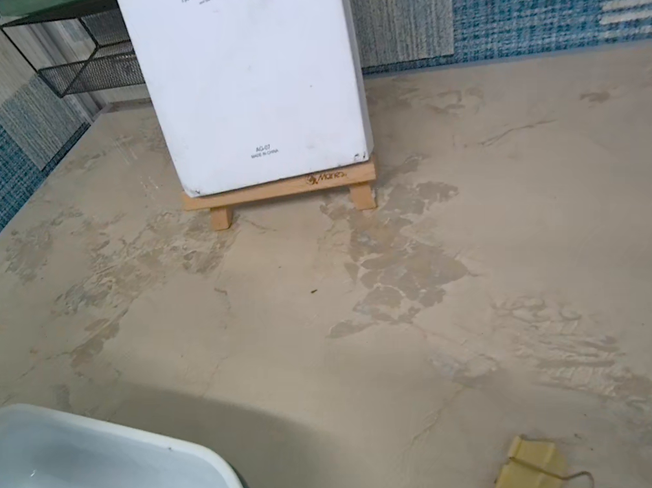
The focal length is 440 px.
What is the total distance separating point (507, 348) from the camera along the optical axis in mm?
312

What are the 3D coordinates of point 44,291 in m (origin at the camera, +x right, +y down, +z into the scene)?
(-0.344, 0.054, 0.490)

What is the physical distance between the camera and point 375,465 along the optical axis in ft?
0.920

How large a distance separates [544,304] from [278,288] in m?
0.209

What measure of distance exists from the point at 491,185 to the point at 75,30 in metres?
0.692

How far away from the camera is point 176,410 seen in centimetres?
34.2

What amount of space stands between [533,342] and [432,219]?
0.435 ft

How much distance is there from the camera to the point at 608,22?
509 mm

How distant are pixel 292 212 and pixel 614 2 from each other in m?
0.376

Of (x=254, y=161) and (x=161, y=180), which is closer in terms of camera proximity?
(x=254, y=161)

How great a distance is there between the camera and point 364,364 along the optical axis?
12.95 inches

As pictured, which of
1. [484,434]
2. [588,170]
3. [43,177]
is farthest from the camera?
[43,177]

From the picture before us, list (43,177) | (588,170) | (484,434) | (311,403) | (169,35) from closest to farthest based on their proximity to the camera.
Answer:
(484,434), (311,403), (169,35), (588,170), (43,177)

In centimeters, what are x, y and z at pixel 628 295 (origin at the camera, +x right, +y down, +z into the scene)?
(19.7, 3.4, 31.6)

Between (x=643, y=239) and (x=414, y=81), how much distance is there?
0.295 m

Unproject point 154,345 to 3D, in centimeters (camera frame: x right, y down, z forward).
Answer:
(-16.4, 9.0, 39.2)

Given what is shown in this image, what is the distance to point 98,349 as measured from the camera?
16.02 inches

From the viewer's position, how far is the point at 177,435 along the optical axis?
12.85 inches

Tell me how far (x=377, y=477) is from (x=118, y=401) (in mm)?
235

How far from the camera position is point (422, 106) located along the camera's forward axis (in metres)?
0.510

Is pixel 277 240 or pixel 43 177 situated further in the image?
pixel 43 177

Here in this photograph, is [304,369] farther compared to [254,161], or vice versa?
[254,161]

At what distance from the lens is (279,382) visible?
0.336 meters
